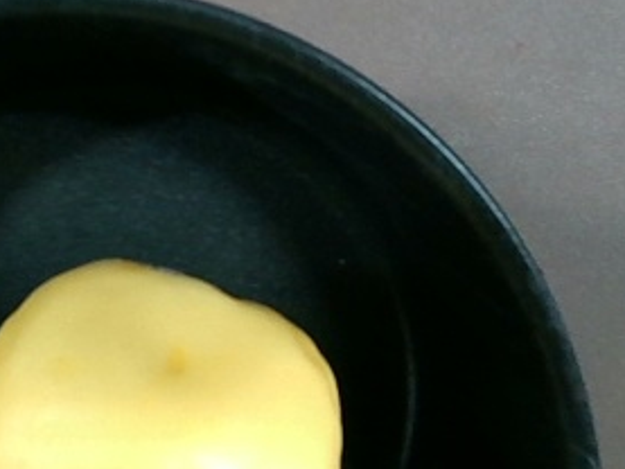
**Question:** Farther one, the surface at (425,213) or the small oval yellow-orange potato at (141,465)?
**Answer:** The surface at (425,213)

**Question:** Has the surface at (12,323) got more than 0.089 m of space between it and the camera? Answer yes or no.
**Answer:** Yes

